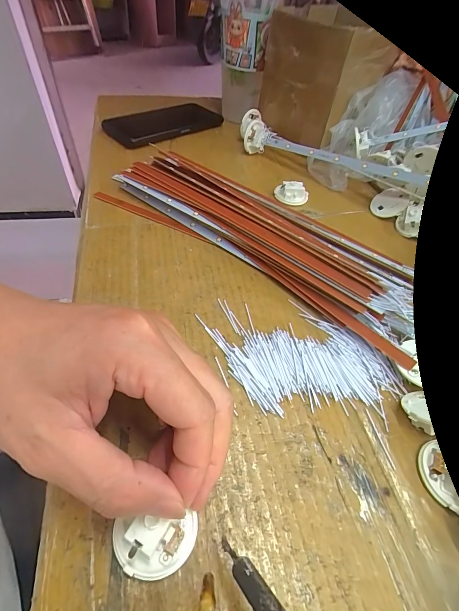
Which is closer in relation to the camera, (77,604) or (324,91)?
(77,604)

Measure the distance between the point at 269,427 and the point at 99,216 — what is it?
0.845 ft

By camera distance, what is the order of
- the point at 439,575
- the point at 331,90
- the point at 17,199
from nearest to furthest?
the point at 439,575, the point at 331,90, the point at 17,199

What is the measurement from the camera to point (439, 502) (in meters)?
0.174

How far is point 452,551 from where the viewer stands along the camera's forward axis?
16.1cm

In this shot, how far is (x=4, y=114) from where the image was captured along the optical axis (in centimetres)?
125.4

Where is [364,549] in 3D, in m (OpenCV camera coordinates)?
(0.067, 0.121, 0.160)

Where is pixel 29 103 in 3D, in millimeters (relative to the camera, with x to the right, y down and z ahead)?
(-758, -764, 1214)

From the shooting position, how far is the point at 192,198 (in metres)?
0.310

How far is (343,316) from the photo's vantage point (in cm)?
24.4

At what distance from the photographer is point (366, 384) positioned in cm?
21.8

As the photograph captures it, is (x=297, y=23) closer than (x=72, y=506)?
No

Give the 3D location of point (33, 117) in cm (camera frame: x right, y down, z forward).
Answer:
(-76.4, -73.4, 125.2)

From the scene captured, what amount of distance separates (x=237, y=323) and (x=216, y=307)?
0.074 ft

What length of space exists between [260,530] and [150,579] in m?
0.055

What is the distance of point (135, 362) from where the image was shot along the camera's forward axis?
0.410ft

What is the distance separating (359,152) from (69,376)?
39.0cm

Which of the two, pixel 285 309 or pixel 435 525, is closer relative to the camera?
pixel 435 525

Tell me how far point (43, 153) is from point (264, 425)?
5.123 ft

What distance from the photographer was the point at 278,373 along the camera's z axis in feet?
0.705

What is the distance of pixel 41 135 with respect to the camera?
50.97 inches

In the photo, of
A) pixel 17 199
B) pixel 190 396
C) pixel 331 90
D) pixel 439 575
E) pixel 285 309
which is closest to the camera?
pixel 190 396

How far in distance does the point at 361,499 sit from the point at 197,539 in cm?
8.9
